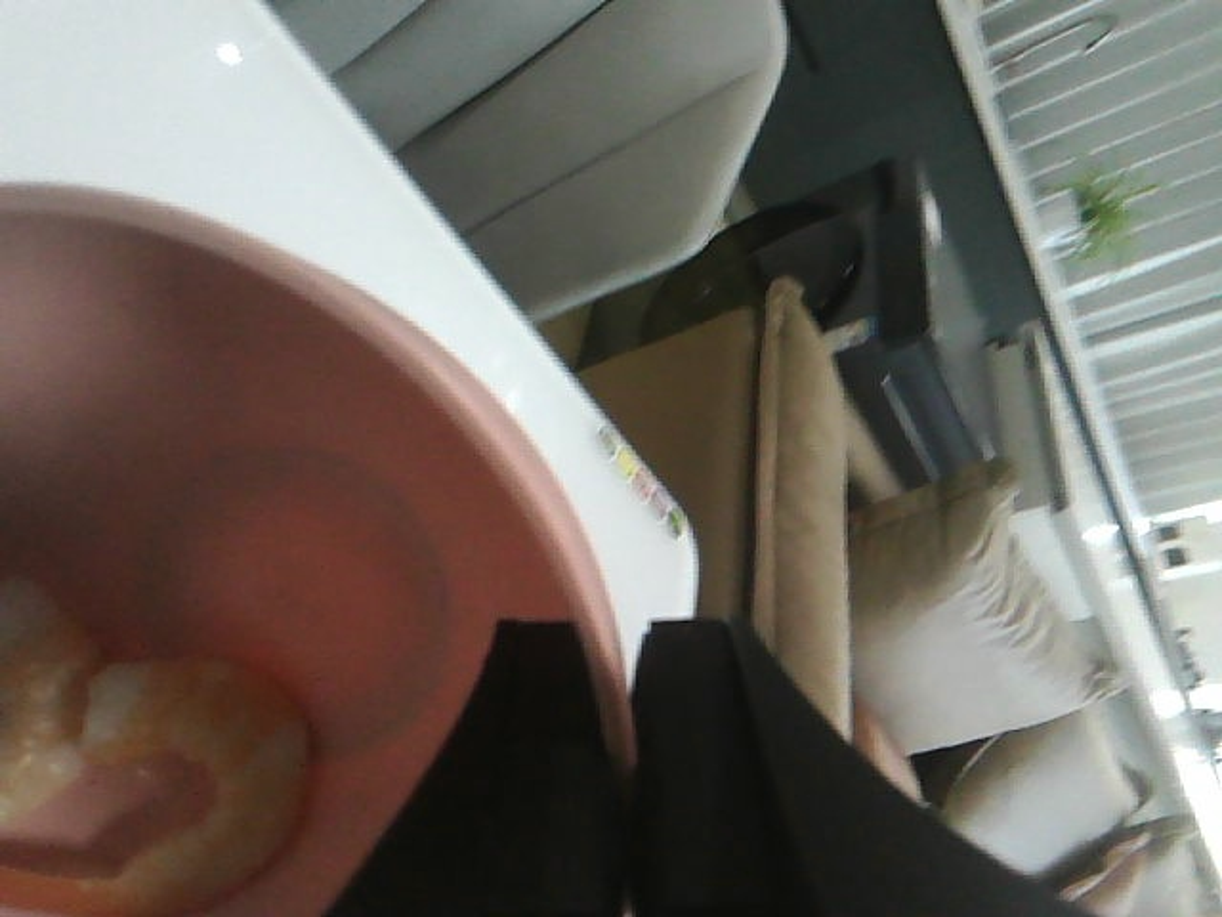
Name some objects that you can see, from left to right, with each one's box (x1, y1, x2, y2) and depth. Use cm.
- orange shrimp: [0, 659, 307, 917]; 16.2 cm
- beige chair: [273, 0, 785, 319]; 106.5 cm

